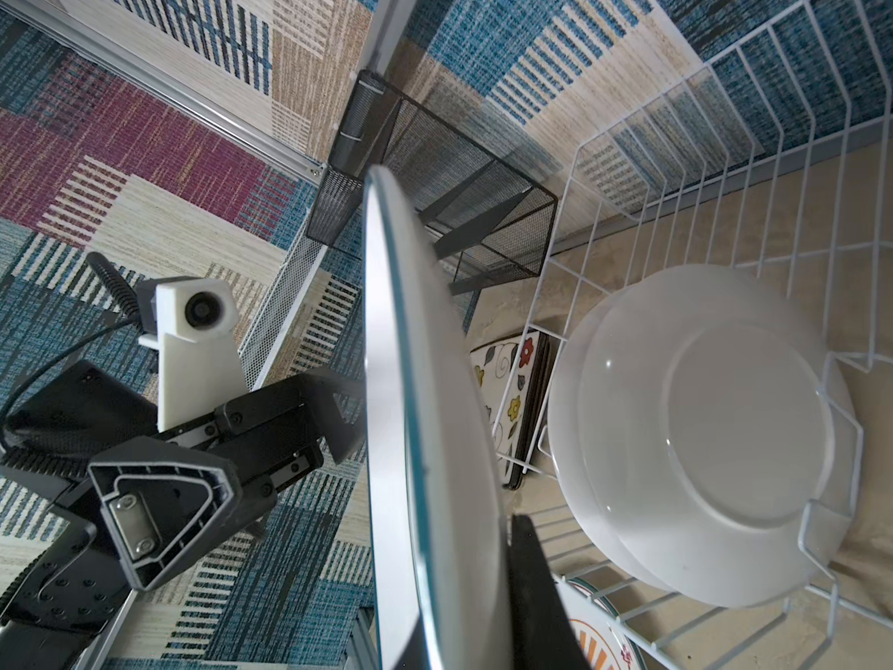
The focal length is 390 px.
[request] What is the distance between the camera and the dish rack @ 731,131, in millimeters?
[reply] I'd estimate 409 millimeters.
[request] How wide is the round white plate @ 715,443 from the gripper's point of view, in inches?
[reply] It measures about 6.0 inches.
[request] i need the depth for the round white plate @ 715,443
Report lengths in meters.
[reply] 0.219 meters from the camera.
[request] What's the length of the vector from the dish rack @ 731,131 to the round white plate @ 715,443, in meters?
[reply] Around 0.342 meters.
